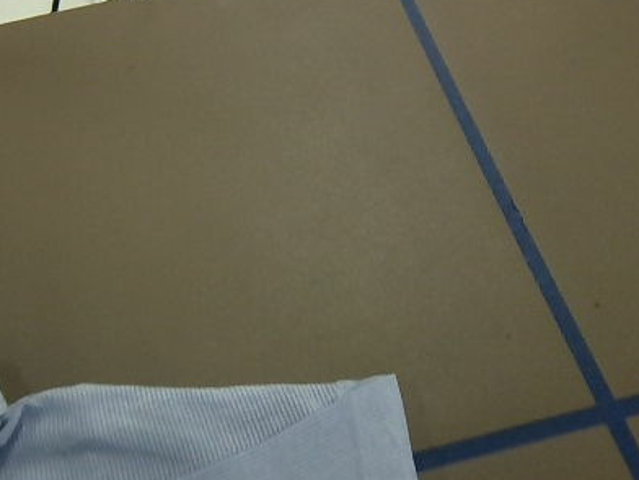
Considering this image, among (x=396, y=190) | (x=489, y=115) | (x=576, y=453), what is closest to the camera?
(x=576, y=453)

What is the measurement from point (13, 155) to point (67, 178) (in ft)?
0.152

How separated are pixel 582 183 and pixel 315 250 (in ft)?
0.562

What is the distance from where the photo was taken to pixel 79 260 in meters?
0.457

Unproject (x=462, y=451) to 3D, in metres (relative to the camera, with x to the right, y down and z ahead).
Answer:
(0.072, 0.107, 0.394)

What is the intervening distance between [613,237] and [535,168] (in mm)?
63

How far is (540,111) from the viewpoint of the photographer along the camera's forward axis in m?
0.512

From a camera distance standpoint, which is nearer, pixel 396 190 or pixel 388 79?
pixel 396 190

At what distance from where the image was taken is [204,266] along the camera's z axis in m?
0.452

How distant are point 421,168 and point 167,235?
0.549ft

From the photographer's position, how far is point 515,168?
1.598 feet

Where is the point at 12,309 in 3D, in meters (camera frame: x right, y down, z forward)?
(-0.184, 0.042, 0.440)

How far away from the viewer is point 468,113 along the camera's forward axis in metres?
0.513

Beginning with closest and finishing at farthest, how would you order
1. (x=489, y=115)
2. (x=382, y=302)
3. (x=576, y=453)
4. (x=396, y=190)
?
(x=576, y=453) < (x=382, y=302) < (x=396, y=190) < (x=489, y=115)

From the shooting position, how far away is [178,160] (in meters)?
0.496

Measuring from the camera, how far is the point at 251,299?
440 millimetres

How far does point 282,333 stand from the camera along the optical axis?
1.403 feet

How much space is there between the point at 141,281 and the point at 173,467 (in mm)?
115

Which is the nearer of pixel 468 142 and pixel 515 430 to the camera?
pixel 515 430

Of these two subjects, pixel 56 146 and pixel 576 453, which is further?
pixel 56 146

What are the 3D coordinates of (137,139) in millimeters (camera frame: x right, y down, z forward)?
(-125, -69, 507)

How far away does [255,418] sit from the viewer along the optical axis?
1.278 feet

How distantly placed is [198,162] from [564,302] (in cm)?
24.1
